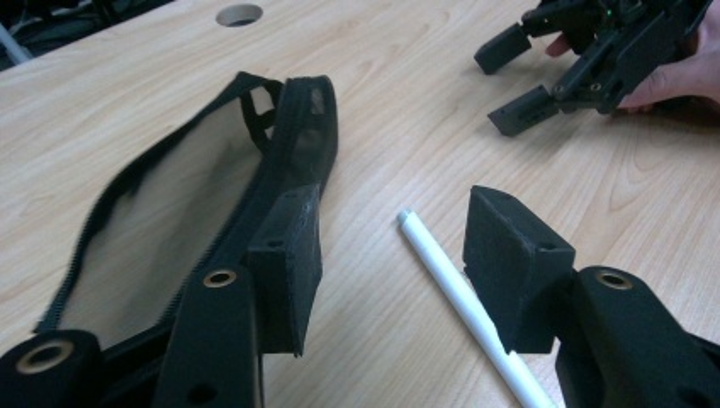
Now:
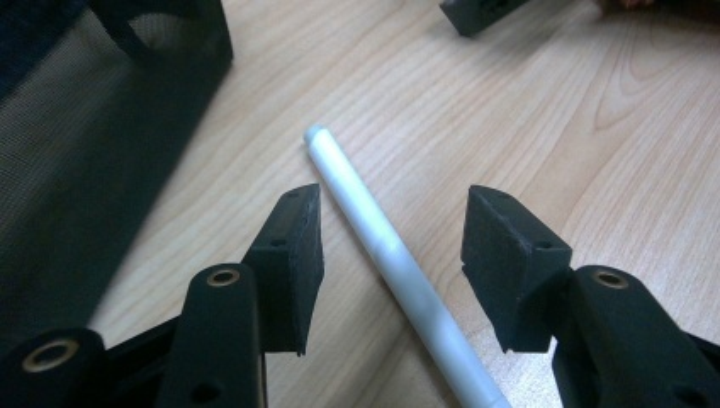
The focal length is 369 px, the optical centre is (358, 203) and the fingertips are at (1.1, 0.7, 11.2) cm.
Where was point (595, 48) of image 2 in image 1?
[606, 145]
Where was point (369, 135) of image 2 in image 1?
[441, 213]
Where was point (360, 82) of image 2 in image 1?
[431, 172]
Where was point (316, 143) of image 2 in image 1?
[408, 221]
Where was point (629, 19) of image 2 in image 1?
[631, 122]
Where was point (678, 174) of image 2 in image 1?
[675, 246]
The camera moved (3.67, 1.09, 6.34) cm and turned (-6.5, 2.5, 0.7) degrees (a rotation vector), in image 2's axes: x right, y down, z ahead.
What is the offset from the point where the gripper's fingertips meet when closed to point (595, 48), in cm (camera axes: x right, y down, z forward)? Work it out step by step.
In image 1: (606, 145)
Lens distortion: small
With the camera's turn undone = (606, 145) rotated by (6.5, -2.5, -0.7) degrees = (588, 100)
Parallax in y = 100 − 48 = 52 px
Pixels from centre = 100 − 203 = -103 px
Depth = (focal length × move down − pixels from centre × move ahead) / parallax = (369 × 1.09 − (-103) × 6.34) / 52 = (402.21 − (-653.02)) / 52 = 1055.23 / 52 = 20.3 cm
Right of the camera ≈ 13.2 cm
Down from the camera ≈ -8.7 cm
From the fingertips = (right, down, depth) − fingertips = (13.2, -8.7, 20.3) − (1.1, 0.7, 11.2) = (12.1, -9.4, 9.1) cm
Between the fingers? no
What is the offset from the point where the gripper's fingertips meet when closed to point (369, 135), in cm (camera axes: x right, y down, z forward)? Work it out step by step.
In image 1: (441, 213)
Lens distortion: small
With the camera's turn undone = (441, 213) rotated by (6.5, -2.5, -0.7) degrees = (424, 170)
Parallax in x = 424 − 369 = 55 px
Pixels from centre = 424 − 358 = 66 px
Depth = (focal length × move right − pixels from centre × move ahead) / parallax = (369 × 3.67 − 66 × 6.34) / 55 = (1354.23 − 418.44) / 55 = 935.79 / 55 = 17.0 cm
Right of the camera = (x − centre x) × depth / focal length = (369 − 358) × 17.0 / 369 = 0.5 cm
Down from the camera = (y − centre y) × depth / focal length = (135 − 203) × 17.0 / 369 = -3.1 cm
From the fingertips = (right, down, depth) − fingertips = (0.5, -3.1, 17.0) − (1.1, 0.7, 11.2) = (-0.6, -3.8, 5.8) cm
Between the fingers? no
